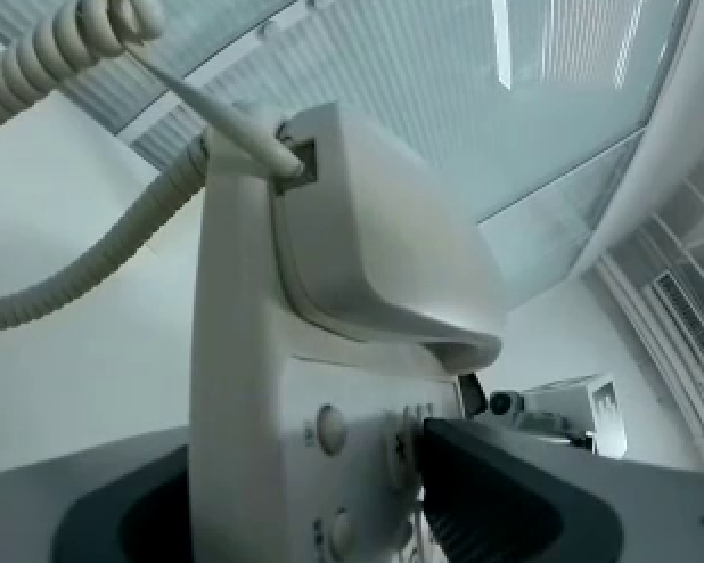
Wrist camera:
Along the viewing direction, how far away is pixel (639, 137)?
about 1.227 m

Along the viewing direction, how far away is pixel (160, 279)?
about 0.446 m

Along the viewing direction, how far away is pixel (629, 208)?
about 2.029 m

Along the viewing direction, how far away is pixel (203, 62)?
about 0.452 m

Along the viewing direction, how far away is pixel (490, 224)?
about 1.370 m

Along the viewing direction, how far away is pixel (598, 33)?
about 0.670 m

